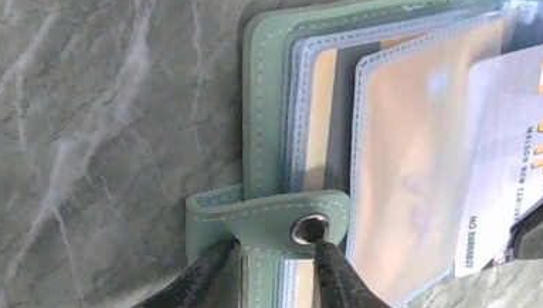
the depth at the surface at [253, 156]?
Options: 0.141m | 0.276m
0.141m

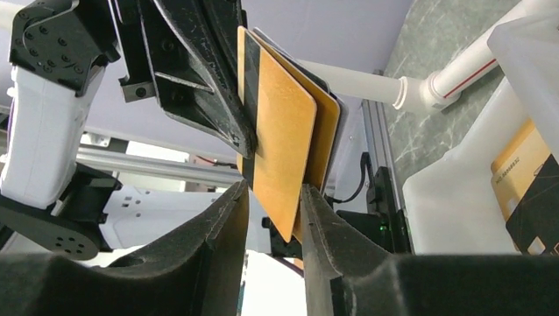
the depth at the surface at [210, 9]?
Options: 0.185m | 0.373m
0.185m

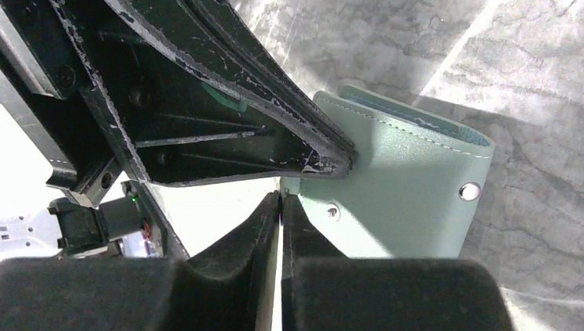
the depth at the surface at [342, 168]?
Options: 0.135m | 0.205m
0.135m

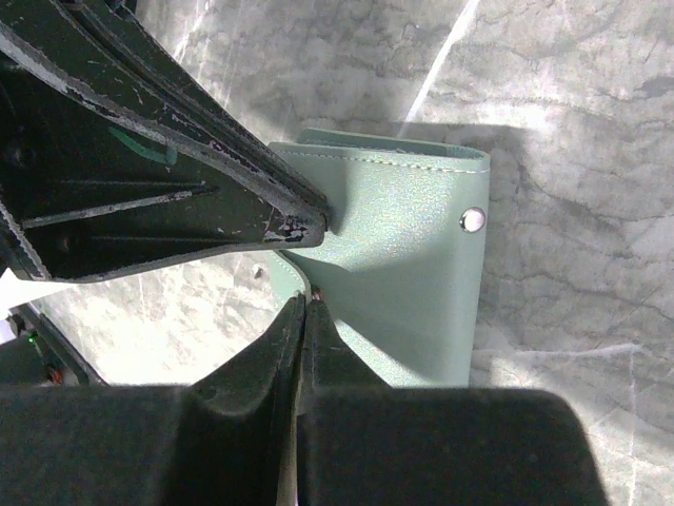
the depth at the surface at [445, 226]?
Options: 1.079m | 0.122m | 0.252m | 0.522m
0.122m

